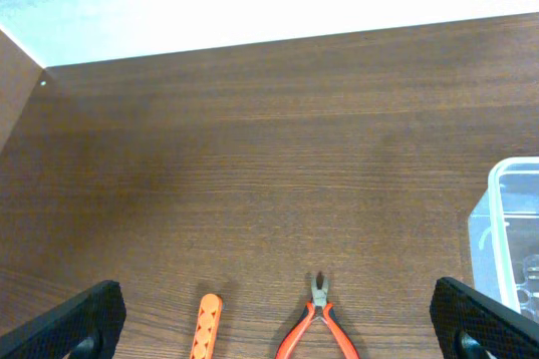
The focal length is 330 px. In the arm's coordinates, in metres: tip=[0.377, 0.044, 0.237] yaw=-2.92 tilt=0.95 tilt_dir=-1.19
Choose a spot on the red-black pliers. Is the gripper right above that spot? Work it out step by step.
Red-black pliers: pixel (315, 305)
Where the gripper would land: (332, 332)
Gap right in the picture: about -0.015 m
Gap up in the picture: about 0.025 m
Picture right, in the arm's axes = (cos(yaw), sin(yaw)) = (cos(-2.92), sin(-2.92)) = (-0.976, -0.220)
Picture up, in the arm's axes = (-sin(yaw), cos(yaw)) = (0.220, -0.976)
Move = gap right * picture right + gap up * picture up = -0.015 * (-0.976, -0.220) + 0.025 * (0.220, -0.976) = (0.020, -0.021) m
New position = tip + move = (0.377, 0.044) + (0.020, -0.021) = (0.397, 0.023) m
Length of the move = sqrt(0.020^2 + (-0.021)^2) = 0.029 m
Lined up (within 0.02 m)? 0.029 >= 0.02, so no
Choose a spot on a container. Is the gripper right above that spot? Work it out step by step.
Container: pixel (534, 220)
Where the gripper would land: (332, 332)
Gap right in the picture: about 0.201 m
Gap up in the picture: about 0.100 m
Picture right, in the arm's axes = (cos(yaw), sin(yaw)) = (cos(-2.92), sin(-2.92)) = (-0.976, -0.220)
Picture up, in the arm's axes = (-sin(yaw), cos(yaw)) = (0.220, -0.976)
Move = gap right * picture right + gap up * picture up = 0.201 * (-0.976, -0.220) + 0.100 * (0.220, -0.976) = (-0.174, -0.142) m
New position = tip + move = (0.377, 0.044) + (-0.174, -0.142) = (0.203, -0.098) m
Length of the move = sqrt((-0.174)^2 + (-0.142)^2) = 0.225 m
Lined up (within 0.02 m)? 0.225 >= 0.02, so no
